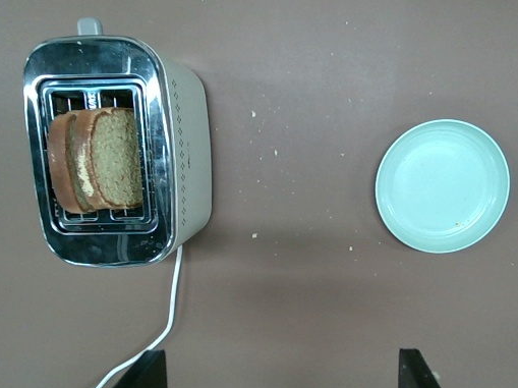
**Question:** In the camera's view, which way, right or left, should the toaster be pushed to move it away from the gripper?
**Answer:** Left.

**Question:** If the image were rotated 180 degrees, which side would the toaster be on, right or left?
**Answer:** Right.

